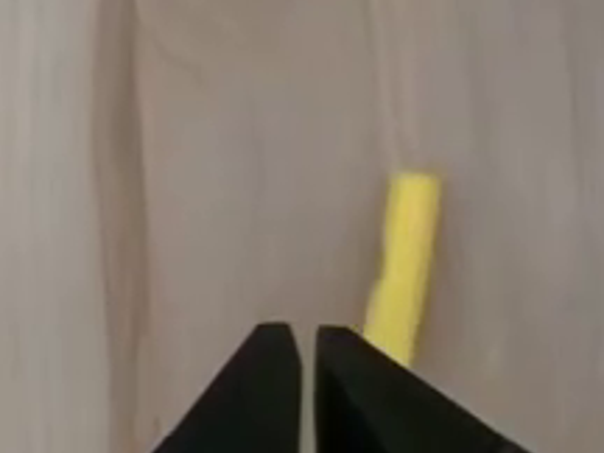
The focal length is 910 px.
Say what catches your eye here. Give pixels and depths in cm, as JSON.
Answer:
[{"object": "yellow pen", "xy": [406, 244], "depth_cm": 16.7}]

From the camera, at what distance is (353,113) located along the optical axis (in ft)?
0.57

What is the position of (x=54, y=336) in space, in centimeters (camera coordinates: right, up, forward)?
(-5.0, -2.2, 17.8)

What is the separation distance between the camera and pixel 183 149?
0.580ft

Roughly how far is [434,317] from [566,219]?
29 millimetres

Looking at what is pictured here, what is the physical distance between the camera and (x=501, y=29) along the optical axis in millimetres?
171

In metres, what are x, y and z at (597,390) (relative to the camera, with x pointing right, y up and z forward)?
(0.051, -0.029, 0.166)

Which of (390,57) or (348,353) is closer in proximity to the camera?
(348,353)

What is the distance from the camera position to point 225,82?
0.578ft

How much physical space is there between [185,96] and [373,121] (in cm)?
3.7

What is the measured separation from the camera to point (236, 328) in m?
0.17

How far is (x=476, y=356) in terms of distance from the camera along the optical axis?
0.17 m

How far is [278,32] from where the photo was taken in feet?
0.58

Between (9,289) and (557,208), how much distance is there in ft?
0.35

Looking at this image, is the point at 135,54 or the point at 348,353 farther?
the point at 135,54

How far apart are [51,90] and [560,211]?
0.10 metres

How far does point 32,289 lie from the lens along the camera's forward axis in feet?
0.59
